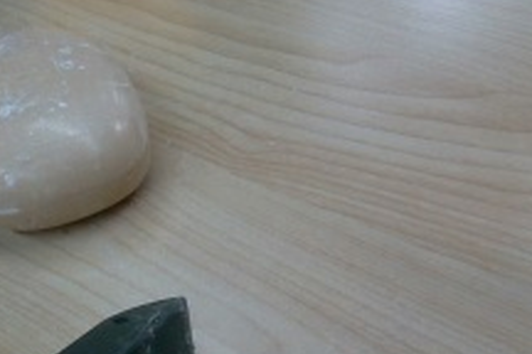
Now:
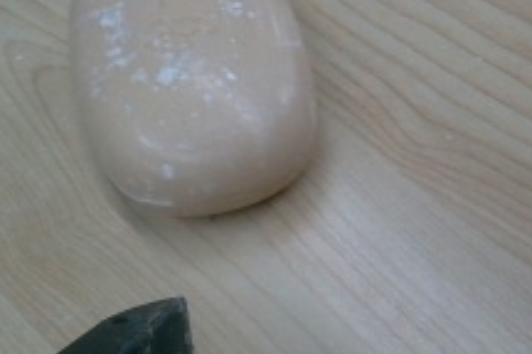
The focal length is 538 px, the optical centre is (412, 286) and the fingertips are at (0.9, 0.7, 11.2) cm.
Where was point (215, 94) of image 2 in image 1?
[49, 117]
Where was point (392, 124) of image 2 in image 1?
[223, 143]
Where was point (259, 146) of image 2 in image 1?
[92, 151]
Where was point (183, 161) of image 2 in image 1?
[22, 169]
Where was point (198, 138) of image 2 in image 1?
[34, 150]
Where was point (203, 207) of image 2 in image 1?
[48, 212]
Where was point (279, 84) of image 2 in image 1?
[107, 107]
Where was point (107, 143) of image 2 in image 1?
out of view
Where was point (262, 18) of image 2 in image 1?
[91, 69]
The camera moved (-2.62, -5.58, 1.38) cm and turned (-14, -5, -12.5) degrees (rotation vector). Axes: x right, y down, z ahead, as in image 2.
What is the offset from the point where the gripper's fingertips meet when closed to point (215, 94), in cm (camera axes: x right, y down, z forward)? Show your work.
Same point in image 1: (49, 117)
Lens distortion: small
With the camera's turn undone = (49, 117) rotated by (14, 5, 12.5) degrees = (134, -108)
Parallax in y = -108 - 94 = -202 px
Pixels from centre = -108 - 286 = -394 px
Depth = (focal length * move down - pixels from centre * move ahead) / parallax = (538 * (-5.58) - (-394) * 1.38) / (-202) = (-3002.04 - (-543.72)) / (-202) = -2458.32 / (-202) = 12.2 cm
Right of the camera = (x - centre x) * depth / focal length = (215 - 412) * 12.2 / 538 = -4.5 cm
Down from the camera = (y - centre y) * depth / focal length = (94 - 286) * 12.2 / 538 = -4.4 cm
Offset = (right, down, depth) - fingertips = (-4.5, -4.4, 12.2) - (0.9, 0.7, 11.2) = (-5.4, -5.1, 1.0) cm
Would the fingertips close on that exact spot? no
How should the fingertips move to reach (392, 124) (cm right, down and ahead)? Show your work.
Same point in image 1: (223, 143)
Lens distortion: small
With the camera's turn undone = (223, 143) rotated by (14, 5, 12.5) degrees = (309, -42)
Parallax in y = -42 - 124 = -166 px
Pixels from centre = -42 - 286 = -328 px
Depth = (focal length * move down - pixels from centre * move ahead) / parallax = (538 * (-5.58) - (-328) * 1.38) / (-166) = (-3002.04 - (-452.64)) / (-166) = -2549.4 / (-166) = 15.4 cm
Right of the camera = (x - centre x) * depth / focal length = (392 - 412) * 15.4 / 538 = -0.6 cm
Down from the camera = (y - centre y) * depth / focal length = (124 - 286) * 15.4 / 538 = -4.6 cm
Offset = (right, down, depth) - fingertips = (-0.6, -4.6, 15.4) - (0.9, 0.7, 11.2) = (-1.5, -5.3, 4.2) cm
Would the fingertips close on that exact spot? no
